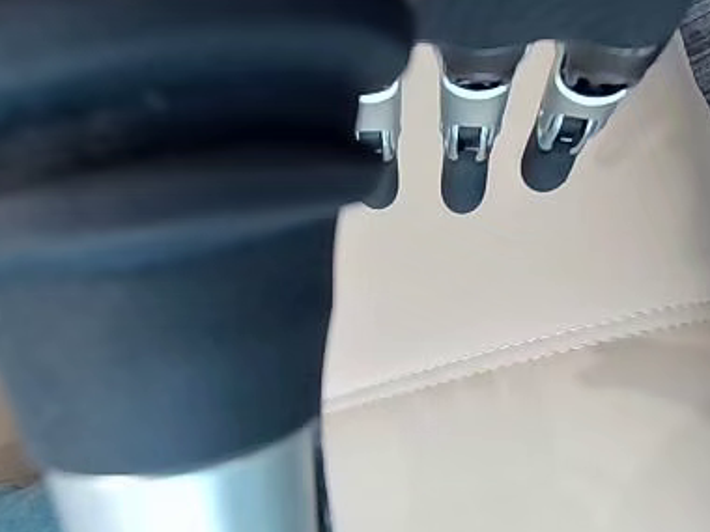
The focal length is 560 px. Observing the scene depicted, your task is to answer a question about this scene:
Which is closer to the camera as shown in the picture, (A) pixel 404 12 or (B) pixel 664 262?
(A) pixel 404 12

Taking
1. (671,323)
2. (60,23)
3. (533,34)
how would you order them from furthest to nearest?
(671,323)
(533,34)
(60,23)

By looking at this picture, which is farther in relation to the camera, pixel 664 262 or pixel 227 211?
pixel 664 262

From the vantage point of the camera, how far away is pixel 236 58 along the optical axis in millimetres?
47

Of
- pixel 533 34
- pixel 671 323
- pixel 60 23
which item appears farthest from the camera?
pixel 671 323

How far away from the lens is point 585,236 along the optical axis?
22.0 cm

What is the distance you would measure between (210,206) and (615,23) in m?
0.055

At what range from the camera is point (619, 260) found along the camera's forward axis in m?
0.213

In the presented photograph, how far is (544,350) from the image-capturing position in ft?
0.717

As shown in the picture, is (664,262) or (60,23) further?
(664,262)

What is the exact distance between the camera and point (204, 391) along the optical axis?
0.050m

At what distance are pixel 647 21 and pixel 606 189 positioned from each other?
162 mm

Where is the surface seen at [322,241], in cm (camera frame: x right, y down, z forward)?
(-0.3, -0.2, 5.8)

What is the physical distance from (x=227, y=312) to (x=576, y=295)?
0.194 meters

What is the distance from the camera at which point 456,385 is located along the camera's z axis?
0.238 meters

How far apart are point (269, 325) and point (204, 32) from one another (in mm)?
25

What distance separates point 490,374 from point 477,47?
0.178 metres

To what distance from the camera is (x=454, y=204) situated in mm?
197

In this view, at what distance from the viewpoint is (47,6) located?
0.146 ft

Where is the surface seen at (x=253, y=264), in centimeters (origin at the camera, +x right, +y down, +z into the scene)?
(-0.9, 0.0, 5.1)

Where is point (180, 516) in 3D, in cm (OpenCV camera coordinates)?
(-1.7, 2.5, 5.4)

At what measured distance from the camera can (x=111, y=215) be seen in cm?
4.5

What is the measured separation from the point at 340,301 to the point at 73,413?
23.2 centimetres
